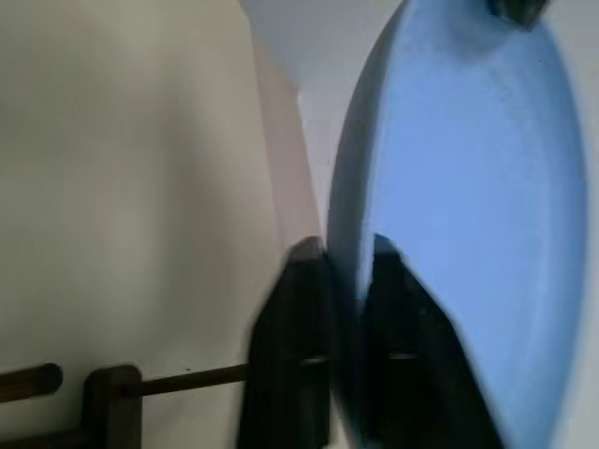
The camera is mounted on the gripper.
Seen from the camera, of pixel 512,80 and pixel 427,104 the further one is pixel 512,80.
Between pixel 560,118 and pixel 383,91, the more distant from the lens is pixel 560,118.
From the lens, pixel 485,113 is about 158 mm away.
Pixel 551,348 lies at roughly 183 mm from the camera.
